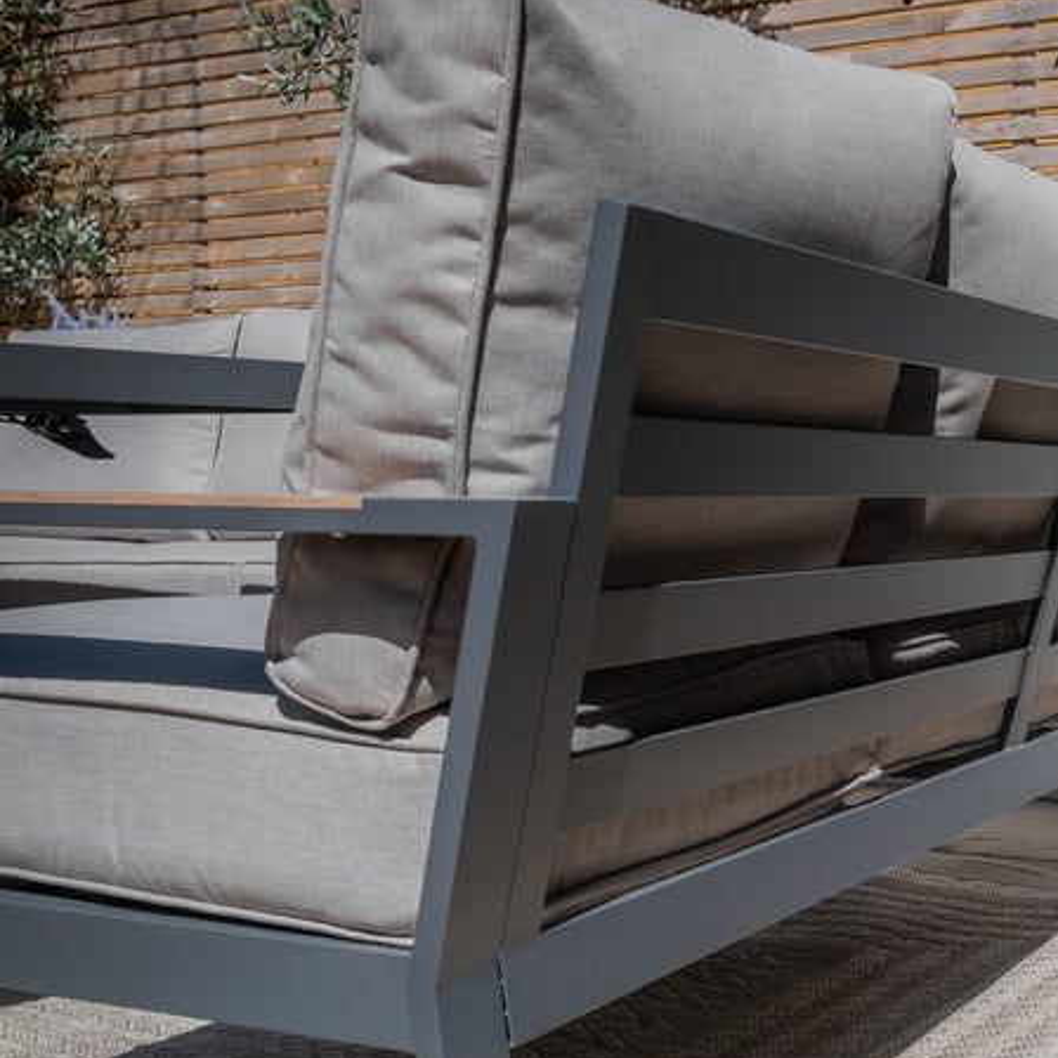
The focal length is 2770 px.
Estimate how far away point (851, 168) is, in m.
2.032
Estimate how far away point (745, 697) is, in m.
2.135
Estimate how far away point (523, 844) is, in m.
1.842
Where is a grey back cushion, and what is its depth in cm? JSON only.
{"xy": [508, 275], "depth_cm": 182.2}
